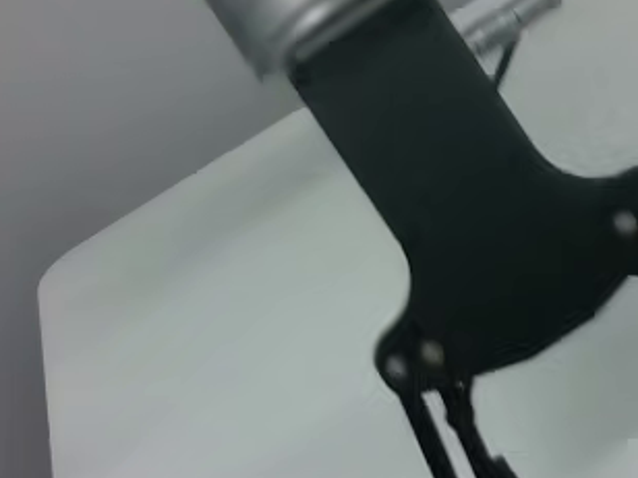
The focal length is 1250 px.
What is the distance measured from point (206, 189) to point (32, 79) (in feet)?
0.461

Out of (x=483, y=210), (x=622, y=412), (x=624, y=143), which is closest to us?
(x=483, y=210)

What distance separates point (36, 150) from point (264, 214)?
0.683ft

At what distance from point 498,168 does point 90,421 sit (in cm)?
35.7

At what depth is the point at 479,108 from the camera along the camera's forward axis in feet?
1.040

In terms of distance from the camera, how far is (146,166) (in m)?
0.853

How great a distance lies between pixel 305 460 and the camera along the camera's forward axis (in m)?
0.506

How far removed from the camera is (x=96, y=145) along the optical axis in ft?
2.758

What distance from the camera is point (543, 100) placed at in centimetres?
64.0

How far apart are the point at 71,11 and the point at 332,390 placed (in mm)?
370

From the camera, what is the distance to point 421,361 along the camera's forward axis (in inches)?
13.15

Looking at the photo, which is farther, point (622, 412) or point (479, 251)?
point (622, 412)

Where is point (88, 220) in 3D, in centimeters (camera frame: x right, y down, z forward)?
(-15.7, -1.2, 86.4)

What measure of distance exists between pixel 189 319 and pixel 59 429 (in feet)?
0.276

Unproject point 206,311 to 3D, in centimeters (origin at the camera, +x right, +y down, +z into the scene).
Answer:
(-5.8, 3.7, 64.6)

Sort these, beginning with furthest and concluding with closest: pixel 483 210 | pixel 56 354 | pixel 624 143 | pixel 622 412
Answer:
pixel 56 354 > pixel 624 143 > pixel 622 412 > pixel 483 210

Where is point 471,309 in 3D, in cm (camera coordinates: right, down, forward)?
(4.0, 1.8, 32.6)

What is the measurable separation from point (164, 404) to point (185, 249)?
0.140 metres

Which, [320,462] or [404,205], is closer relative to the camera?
[404,205]

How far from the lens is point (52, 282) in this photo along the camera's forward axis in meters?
0.774

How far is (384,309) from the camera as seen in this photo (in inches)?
22.15

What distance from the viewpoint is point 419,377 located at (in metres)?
0.337

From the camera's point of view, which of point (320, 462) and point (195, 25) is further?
point (195, 25)
